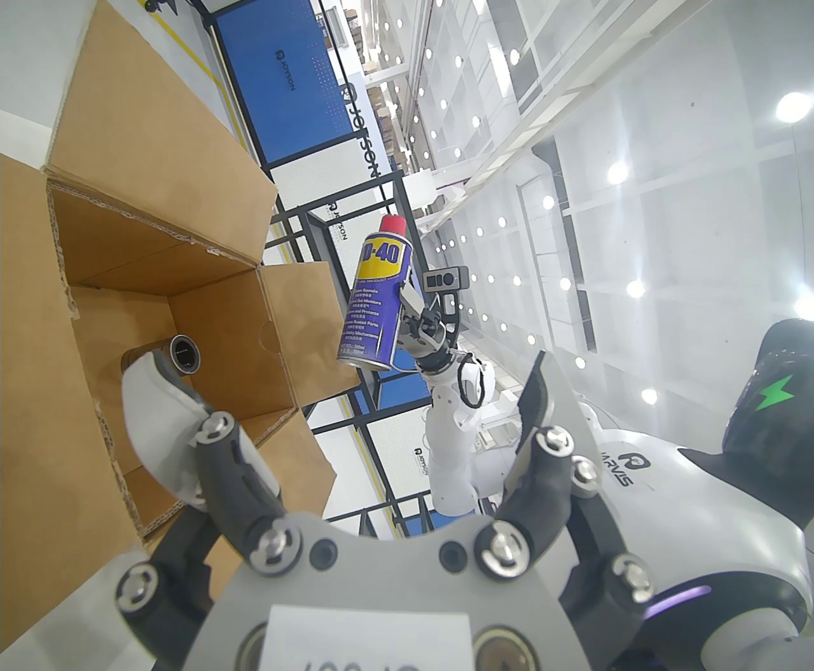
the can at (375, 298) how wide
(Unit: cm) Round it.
6 centimeters.
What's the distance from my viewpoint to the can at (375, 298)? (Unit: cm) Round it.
34 centimeters.
